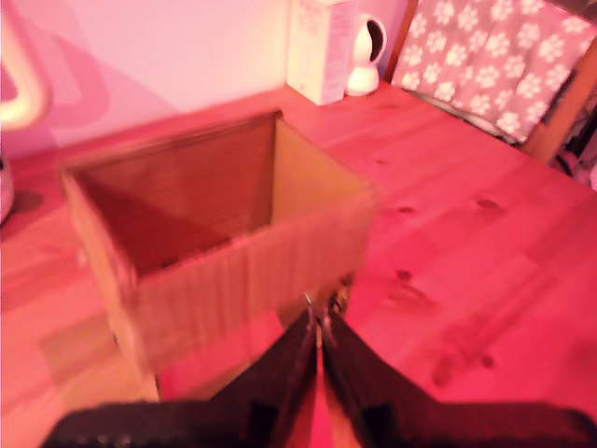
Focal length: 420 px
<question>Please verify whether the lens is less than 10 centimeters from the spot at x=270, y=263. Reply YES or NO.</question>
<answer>NO</answer>
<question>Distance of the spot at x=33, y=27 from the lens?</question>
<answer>The picture puts the spot at x=33, y=27 at a depth of 45.5 centimeters.</answer>
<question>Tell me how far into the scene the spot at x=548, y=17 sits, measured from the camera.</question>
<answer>Looking through the camera, the spot at x=548, y=17 is about 59.1 centimeters away.</answer>
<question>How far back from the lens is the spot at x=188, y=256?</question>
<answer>The spot at x=188, y=256 is at a depth of 33.1 centimeters.</answer>
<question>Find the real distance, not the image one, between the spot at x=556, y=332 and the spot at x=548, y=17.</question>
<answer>The segment joining the spot at x=556, y=332 and the spot at x=548, y=17 has a length of 45.3 centimeters.</answer>
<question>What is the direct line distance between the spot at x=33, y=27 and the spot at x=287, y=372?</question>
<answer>As the crow flies, the spot at x=33, y=27 to the spot at x=287, y=372 is 52.8 centimeters.</answer>
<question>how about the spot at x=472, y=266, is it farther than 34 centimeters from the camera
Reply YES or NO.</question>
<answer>YES</answer>
